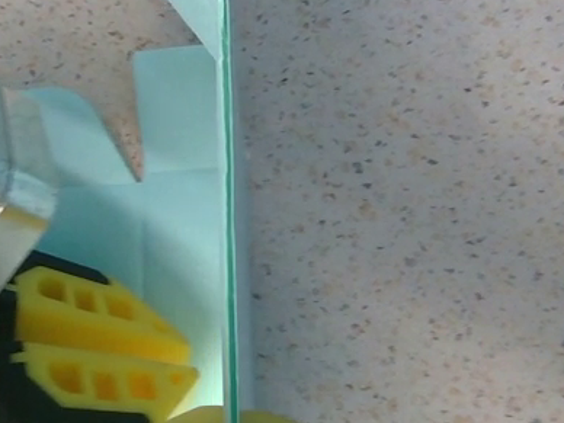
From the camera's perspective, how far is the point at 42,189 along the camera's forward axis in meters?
0.100

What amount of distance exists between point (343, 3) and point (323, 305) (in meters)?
0.120

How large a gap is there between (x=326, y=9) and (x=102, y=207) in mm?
119

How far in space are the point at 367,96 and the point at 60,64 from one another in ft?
0.404

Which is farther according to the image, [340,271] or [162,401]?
[340,271]

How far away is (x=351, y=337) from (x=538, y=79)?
0.124 metres

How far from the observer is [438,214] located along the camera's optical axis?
0.220m

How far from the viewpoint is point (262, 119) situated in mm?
224

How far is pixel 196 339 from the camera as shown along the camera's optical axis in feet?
0.680

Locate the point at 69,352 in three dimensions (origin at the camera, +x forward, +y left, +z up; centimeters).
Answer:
(14.9, 5.8, -3.8)

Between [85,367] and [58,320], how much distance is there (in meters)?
0.018

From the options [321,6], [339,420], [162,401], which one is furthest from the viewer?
[321,6]

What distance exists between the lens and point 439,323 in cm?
21.3

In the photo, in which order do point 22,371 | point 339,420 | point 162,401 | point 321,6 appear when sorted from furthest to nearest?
point 321,6 > point 339,420 > point 162,401 > point 22,371

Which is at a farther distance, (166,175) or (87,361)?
(166,175)

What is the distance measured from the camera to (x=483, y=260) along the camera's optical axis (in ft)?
0.715

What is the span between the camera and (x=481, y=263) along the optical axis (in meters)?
0.218

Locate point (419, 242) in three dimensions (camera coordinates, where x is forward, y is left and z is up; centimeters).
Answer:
(21.8, -5.1, -1.2)

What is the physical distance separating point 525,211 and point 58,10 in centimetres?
20.0

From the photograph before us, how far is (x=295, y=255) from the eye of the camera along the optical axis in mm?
215

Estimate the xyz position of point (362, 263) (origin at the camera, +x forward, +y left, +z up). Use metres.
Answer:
(0.216, -0.030, -0.020)

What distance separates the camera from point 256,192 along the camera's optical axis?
0.717 feet

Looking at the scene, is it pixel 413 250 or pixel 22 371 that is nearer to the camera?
pixel 22 371
